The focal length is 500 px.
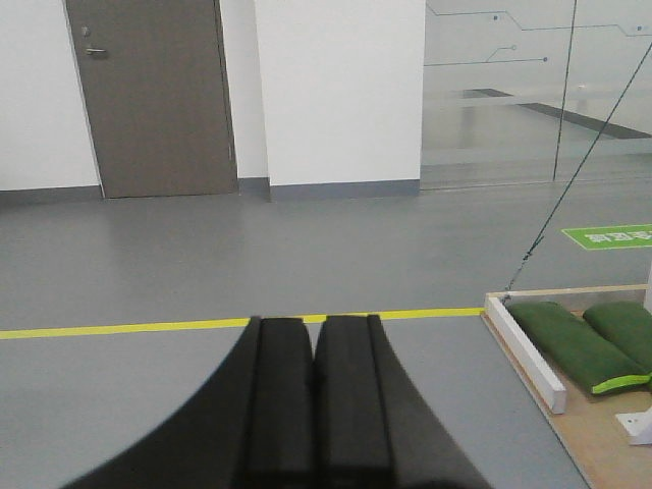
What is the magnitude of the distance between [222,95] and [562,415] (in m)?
2.620

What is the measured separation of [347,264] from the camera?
2.314 m

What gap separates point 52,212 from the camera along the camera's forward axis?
3249 mm

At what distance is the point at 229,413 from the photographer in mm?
90

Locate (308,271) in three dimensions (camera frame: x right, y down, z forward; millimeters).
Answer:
(-18, 224, 2265)

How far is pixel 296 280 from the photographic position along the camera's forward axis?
2183mm

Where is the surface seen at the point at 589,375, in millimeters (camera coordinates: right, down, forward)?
(762, 423, 1395)

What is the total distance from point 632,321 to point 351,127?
1.895m

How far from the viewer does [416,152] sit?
314.1 centimetres

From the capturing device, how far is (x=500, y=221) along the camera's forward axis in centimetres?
272.3

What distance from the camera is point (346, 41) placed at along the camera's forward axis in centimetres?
291.3

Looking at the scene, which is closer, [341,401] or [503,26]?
[341,401]

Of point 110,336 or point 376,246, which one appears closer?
point 110,336

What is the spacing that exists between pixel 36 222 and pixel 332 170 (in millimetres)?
1834

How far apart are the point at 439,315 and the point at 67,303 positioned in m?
1.499

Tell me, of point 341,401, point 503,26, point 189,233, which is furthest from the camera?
point 503,26

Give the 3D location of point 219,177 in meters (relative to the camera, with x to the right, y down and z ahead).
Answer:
(-0.629, -0.299, 3.421)

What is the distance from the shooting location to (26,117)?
10.707 feet

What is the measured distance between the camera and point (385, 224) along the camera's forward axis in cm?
275.4

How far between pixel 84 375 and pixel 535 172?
2.893 metres

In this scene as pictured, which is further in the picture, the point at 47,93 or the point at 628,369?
the point at 47,93

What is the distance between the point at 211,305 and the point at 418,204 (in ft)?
4.995

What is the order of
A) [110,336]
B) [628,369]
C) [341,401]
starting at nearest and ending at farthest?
[341,401]
[628,369]
[110,336]
